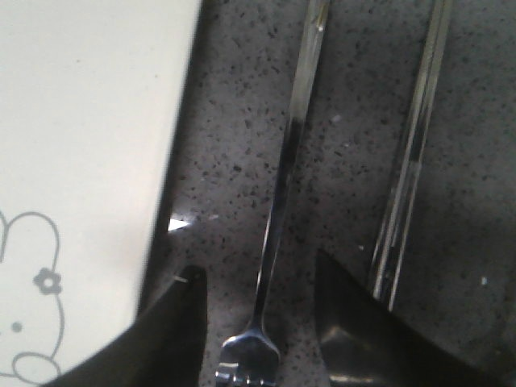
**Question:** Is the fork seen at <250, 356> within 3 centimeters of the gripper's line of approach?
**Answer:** No

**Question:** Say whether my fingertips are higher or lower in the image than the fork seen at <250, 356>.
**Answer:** Higher

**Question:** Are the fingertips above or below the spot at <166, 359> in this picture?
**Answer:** Above

